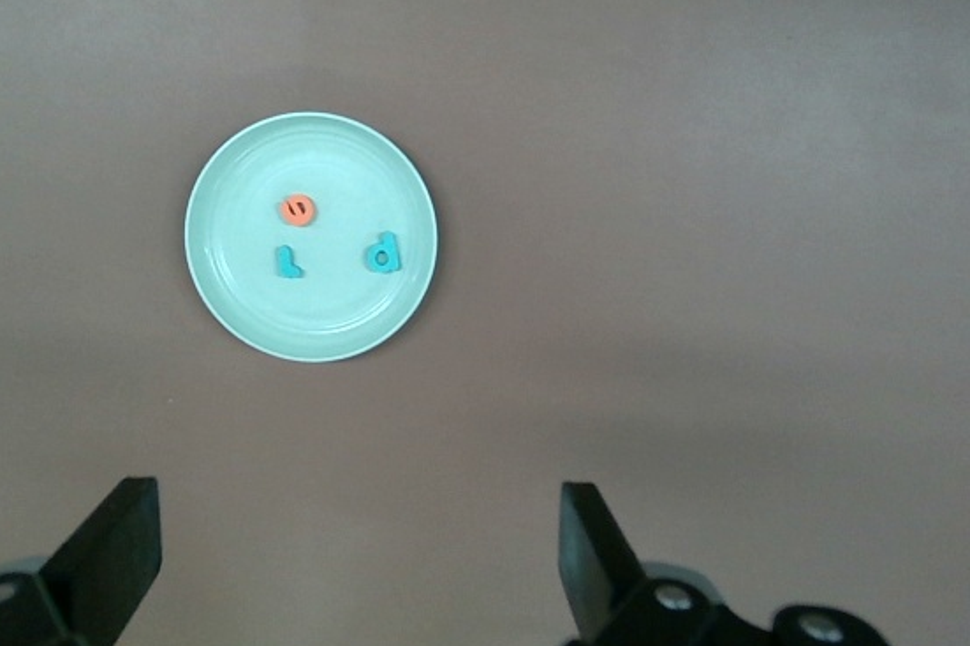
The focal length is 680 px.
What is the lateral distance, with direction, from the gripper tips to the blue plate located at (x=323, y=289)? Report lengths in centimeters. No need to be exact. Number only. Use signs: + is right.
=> -6
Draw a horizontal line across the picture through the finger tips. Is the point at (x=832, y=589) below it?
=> yes
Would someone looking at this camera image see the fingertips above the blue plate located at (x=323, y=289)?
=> no
